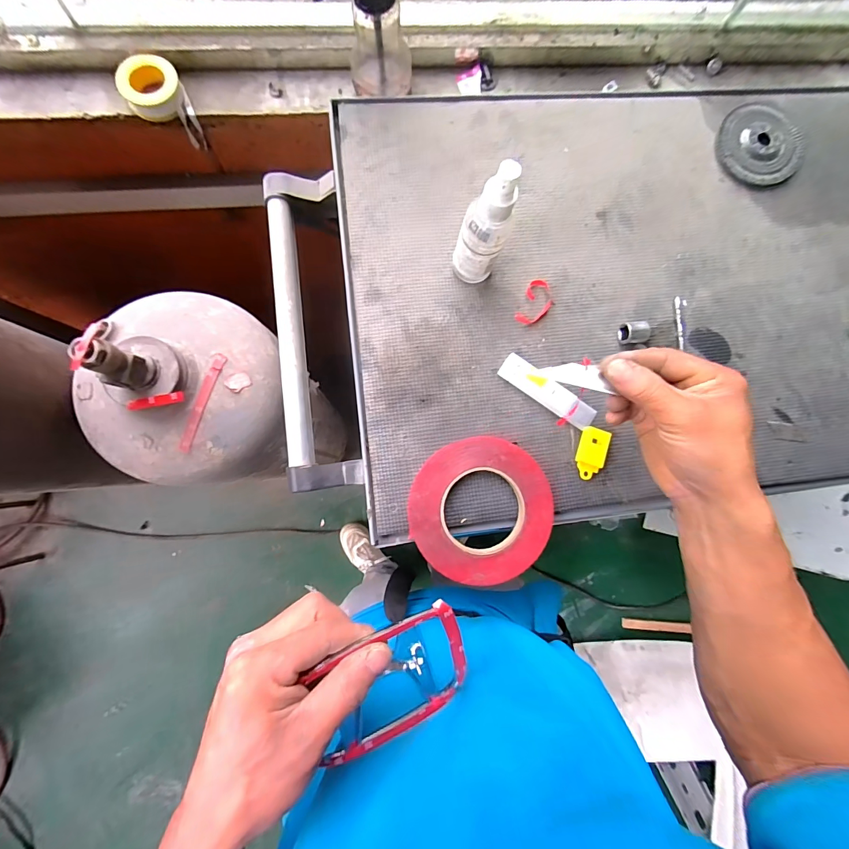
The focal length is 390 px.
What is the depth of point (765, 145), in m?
0.42
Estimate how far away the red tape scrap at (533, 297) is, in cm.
40.0
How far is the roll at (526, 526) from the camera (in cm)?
37.0
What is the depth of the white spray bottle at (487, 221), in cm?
33.4
